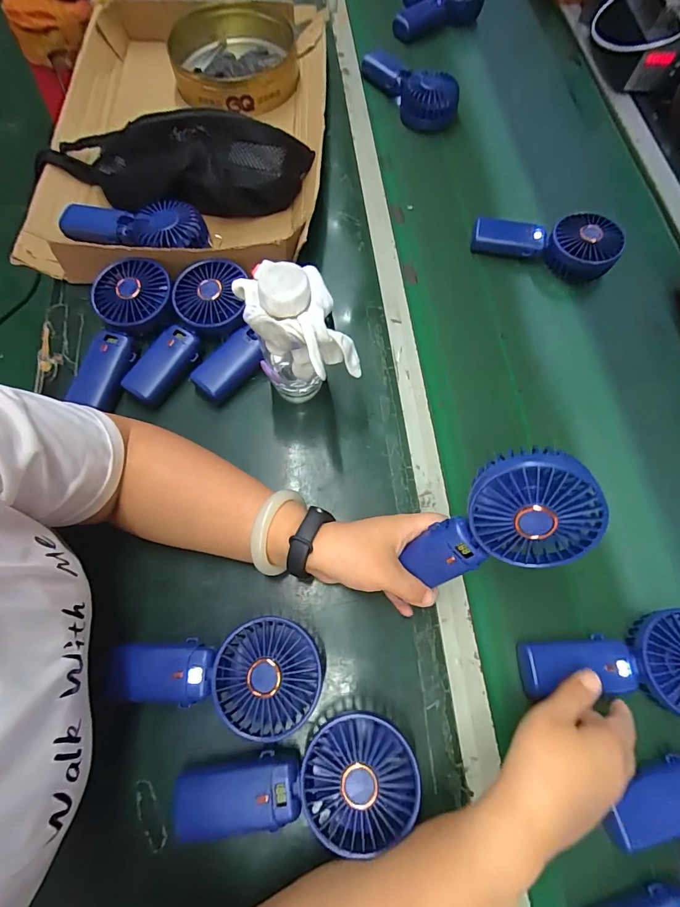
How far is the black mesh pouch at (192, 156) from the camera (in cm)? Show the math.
Edges: (42, 151), (309, 170)
True size ~ 33.7 cm
Size in pixels = sqrt((309 - 42)**2 + (170 - 151)**2) = 268 px
Focal length ~ 420 px
Depth = focal length * true size / size in pixels = 420 * 33.7 / 268 = 52.8 cm
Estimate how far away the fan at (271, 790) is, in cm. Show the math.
Edges: (176, 781), (421, 806)
True size ~ 18.9 cm
Size in pixels = sqrt((421 - 176)**2 + (806 - 781)**2) = 246 px
Depth = focal length * true size / size in pixels = 420 * 18.9 / 246 = 32.3 cm
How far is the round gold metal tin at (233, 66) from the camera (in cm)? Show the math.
Edges: (169, 59), (298, 59)
True size ~ 19.5 cm
Size in pixels = 298 - 169 = 129 px
Depth = focal length * true size / size in pixels = 420 * 19.5 / 129 = 63.5 cm
